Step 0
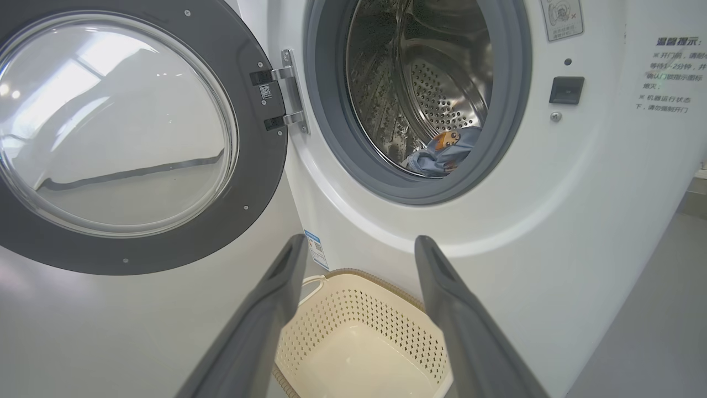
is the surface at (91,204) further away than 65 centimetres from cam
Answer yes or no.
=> No.
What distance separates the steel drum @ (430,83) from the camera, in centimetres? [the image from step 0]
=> I'd say 65.7 centimetres.
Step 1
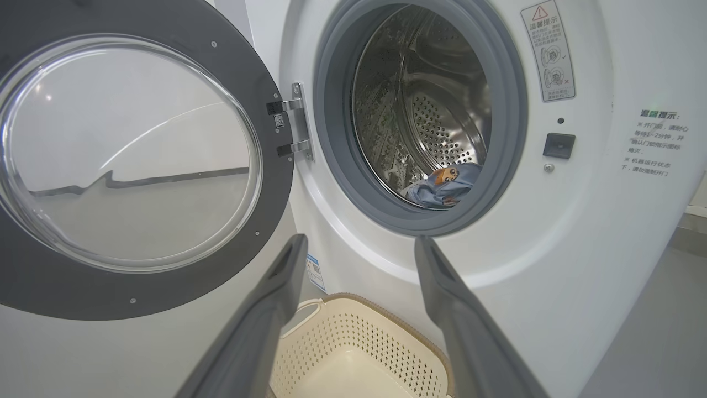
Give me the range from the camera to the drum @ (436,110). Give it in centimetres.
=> Its depth is about 67.6 centimetres.
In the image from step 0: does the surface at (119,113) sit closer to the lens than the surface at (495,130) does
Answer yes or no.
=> No.
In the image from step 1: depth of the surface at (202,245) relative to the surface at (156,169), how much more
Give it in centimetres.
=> 6.5 centimetres, approximately.
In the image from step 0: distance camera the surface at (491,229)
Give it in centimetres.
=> Around 33.0 centimetres.
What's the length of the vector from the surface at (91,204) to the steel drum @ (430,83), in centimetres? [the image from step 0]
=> Somewhere around 70.2 centimetres.
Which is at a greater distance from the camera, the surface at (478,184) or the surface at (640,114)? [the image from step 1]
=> I'd go with the surface at (478,184).
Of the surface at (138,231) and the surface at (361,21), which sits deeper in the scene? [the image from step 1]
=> The surface at (138,231) sits farther back.
